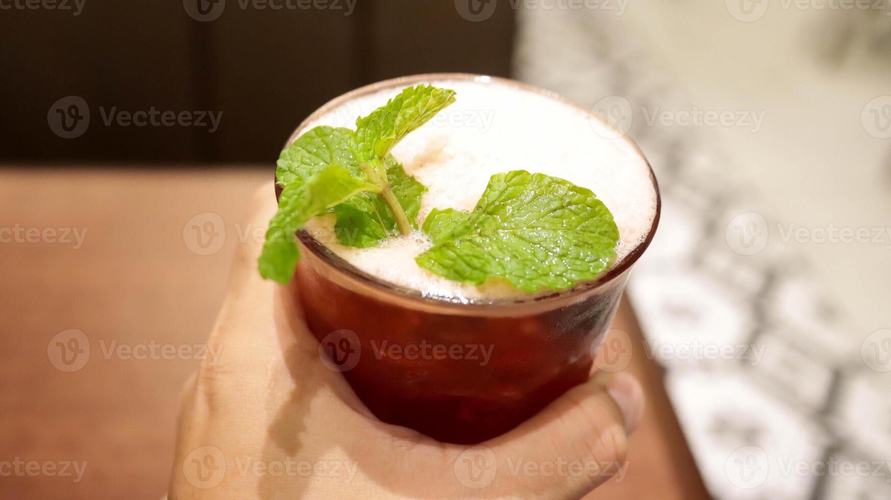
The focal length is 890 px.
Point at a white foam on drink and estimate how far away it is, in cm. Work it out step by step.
Pixel: (487, 152)
Opposite edges: (308, 225), (637, 150)
Apparent span = sqrt((637 - 308)^2 + (225 - 150)^2) = 337 px
Physical span: about 8.1 cm
Depth = focal length * physical span / apparent span = 890 * 8.1 / 337 = 21.4 cm
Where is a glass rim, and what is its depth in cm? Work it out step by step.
Pixel: (441, 303)
Opposite edges: (275, 193), (641, 255)
Apparent span = sqrt((641 - 275)^2 + (255 - 193)^2) = 371 px
Physical span: about 7.7 cm
Depth = focal length * physical span / apparent span = 890 * 7.7 / 371 = 18.5 cm
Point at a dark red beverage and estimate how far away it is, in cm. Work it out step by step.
Pixel: (452, 340)
Opposite edges: (305, 316), (592, 364)
Apparent span = sqrt((592 - 305)^2 + (364 - 316)^2) = 291 px
Physical span: about 6.5 cm
Depth = focal length * physical span / apparent span = 890 * 6.5 / 291 = 19.9 cm
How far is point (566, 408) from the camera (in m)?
0.216
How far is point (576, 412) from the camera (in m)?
0.215
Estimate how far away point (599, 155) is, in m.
0.218
